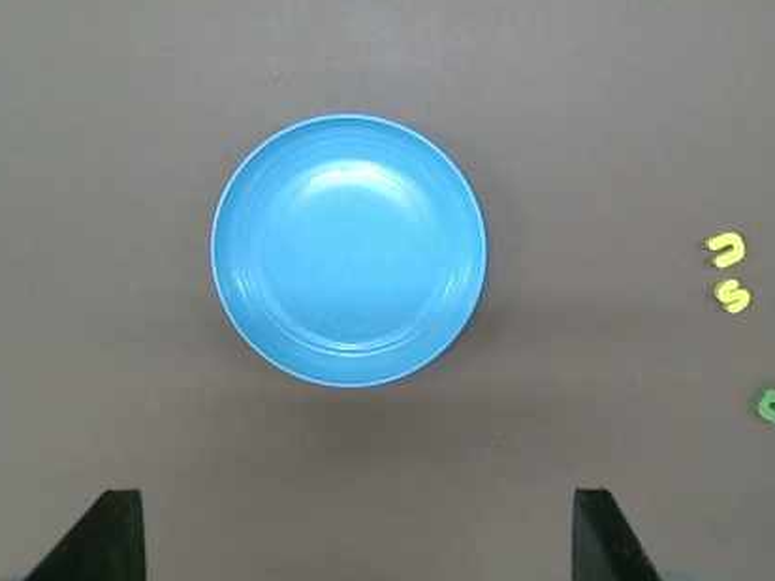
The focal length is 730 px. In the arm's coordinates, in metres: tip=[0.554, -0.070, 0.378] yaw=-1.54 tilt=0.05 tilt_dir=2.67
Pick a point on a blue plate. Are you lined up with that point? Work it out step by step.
Blue plate: pixel (348, 226)
Where the gripper would land: (404, 247)
Offset right in the image ≈ -0.042 m
Offset up in the image ≈ 0.016 m
Image right, in the arm's axes = (cos(yaw), sin(yaw)) = (cos(-1.54), sin(-1.54)) = (0.031, -1.000)
Image up, in the arm's axes = (-sin(yaw), cos(yaw)) = (1.000, 0.031)
Move = offset right · image right + offset up · image up = -0.042 · (0.031, -1.000) + 0.016 · (1.000, 0.031) = (0.015, 0.042) m
Goal = tip + move = (0.554, -0.070) + (0.015, 0.042) = (0.569, -0.028) m
Length of the move = √(0.015² + 0.042²) = 0.045 m
Lined up (within 0.02 m)? 0.045 ≥ 0.02, so no
